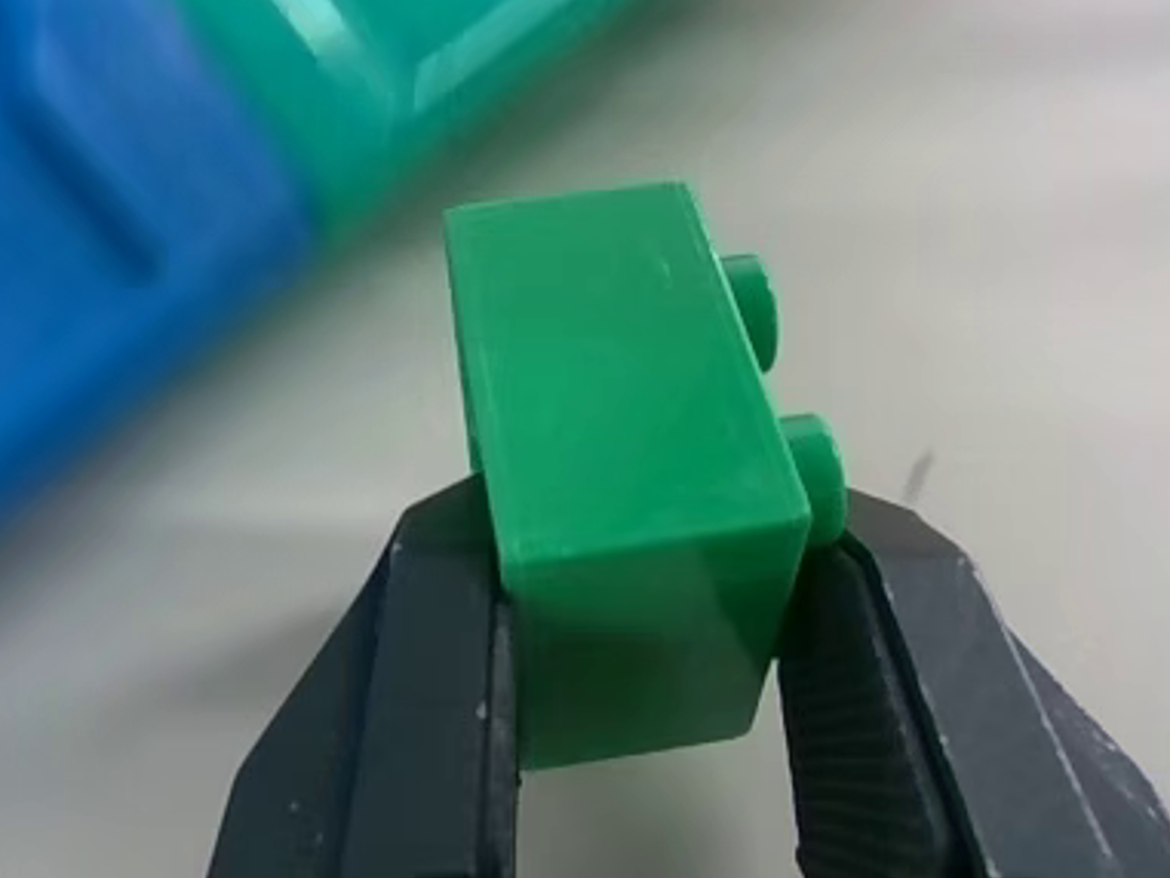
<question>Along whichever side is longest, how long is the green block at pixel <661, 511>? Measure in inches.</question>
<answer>1.7</answer>
